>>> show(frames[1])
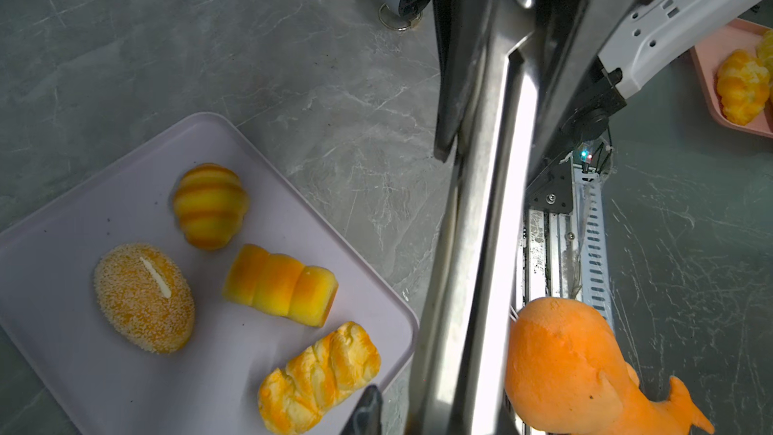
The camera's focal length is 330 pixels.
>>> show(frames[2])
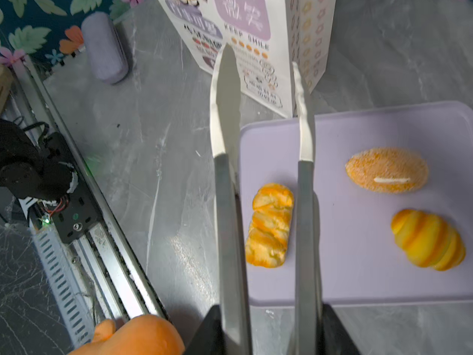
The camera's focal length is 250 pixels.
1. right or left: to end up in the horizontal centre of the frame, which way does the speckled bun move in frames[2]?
Left.
